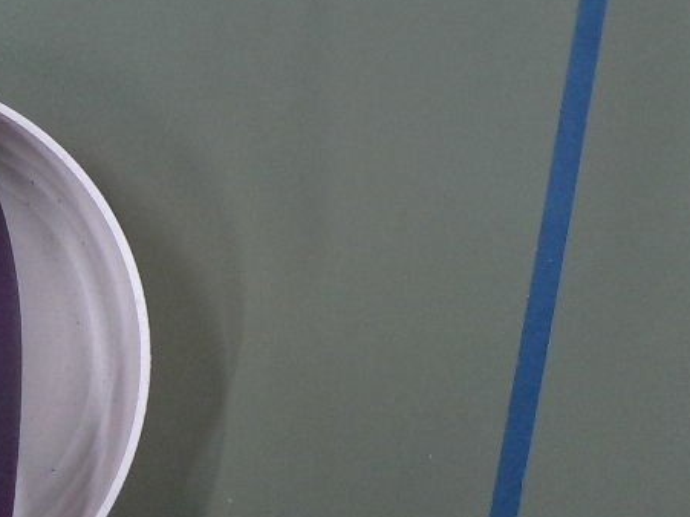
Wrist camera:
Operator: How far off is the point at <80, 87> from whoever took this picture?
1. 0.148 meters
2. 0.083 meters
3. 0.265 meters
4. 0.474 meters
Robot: 3
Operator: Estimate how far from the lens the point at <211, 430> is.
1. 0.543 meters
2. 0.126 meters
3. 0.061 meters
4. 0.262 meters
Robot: 4
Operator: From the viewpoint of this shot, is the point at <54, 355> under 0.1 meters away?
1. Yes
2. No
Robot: 2
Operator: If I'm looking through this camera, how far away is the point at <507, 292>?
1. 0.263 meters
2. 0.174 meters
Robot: 1
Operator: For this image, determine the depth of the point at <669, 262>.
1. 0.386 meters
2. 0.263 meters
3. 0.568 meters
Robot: 2
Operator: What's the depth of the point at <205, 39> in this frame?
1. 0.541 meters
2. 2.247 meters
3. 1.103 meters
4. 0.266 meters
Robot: 4
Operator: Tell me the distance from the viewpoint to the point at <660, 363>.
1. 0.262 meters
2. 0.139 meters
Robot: 1
